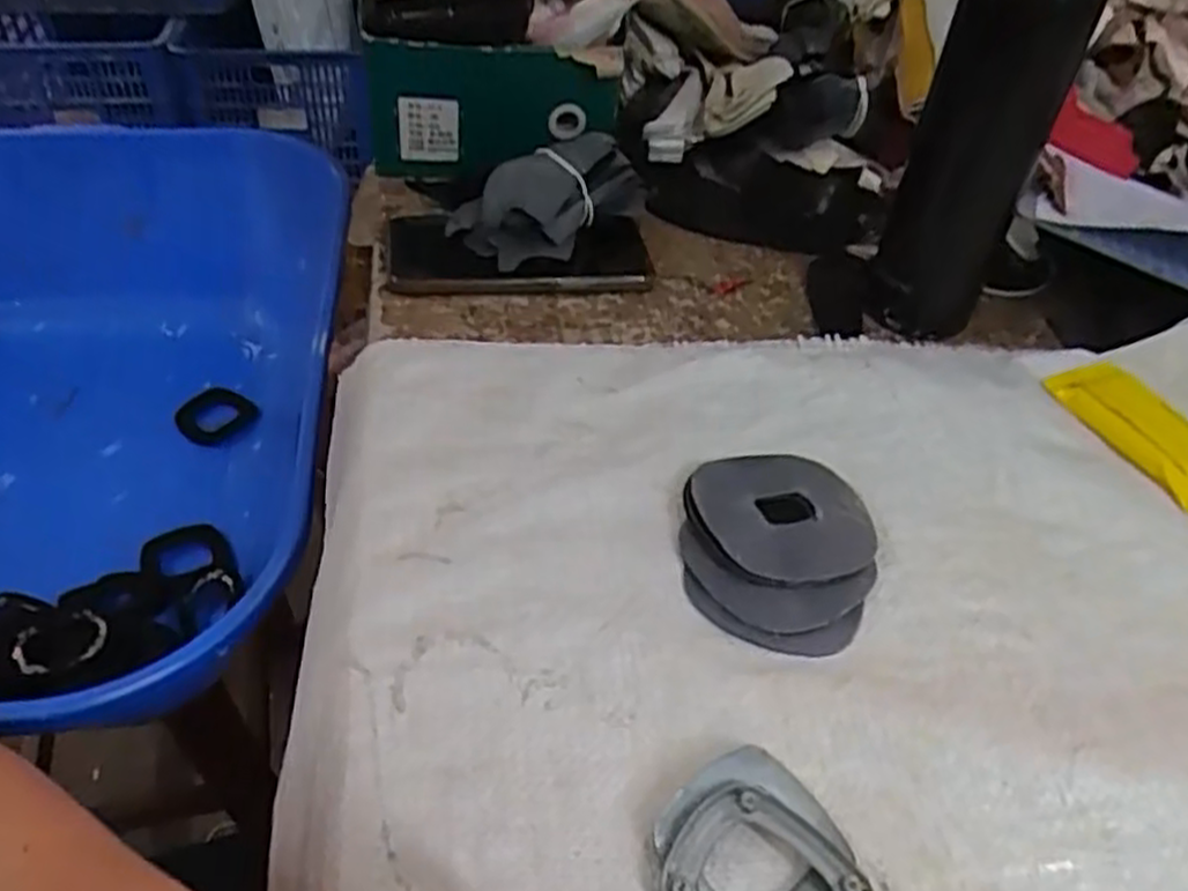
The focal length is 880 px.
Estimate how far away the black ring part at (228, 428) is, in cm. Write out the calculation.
Edges: (183, 436), (247, 397)
True size ~ 6.7 cm
Apparent size = sqrt((247 - 183)**2 + (436 - 397)**2) = 75 px
Depth = focal length * true size / apparent size = 880 * 6.7 / 75 = 78.6 cm
